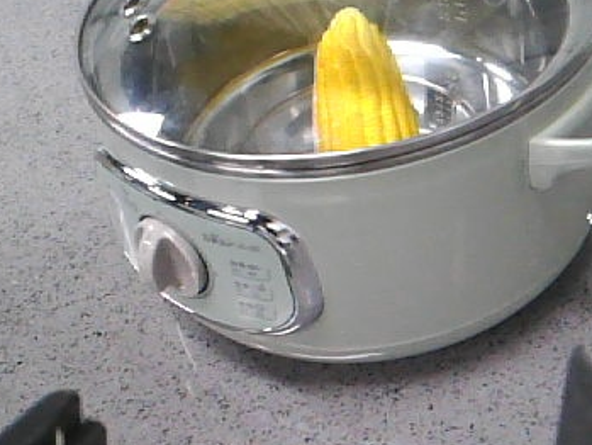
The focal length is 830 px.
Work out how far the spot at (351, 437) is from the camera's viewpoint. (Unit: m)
about 0.375 metres

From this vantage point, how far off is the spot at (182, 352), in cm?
about 42.5 centimetres

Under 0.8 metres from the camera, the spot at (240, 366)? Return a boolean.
true

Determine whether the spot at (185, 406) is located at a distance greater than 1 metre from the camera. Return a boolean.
false

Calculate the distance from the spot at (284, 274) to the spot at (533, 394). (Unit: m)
about 0.133 metres

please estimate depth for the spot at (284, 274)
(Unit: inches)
about 12.9 inches

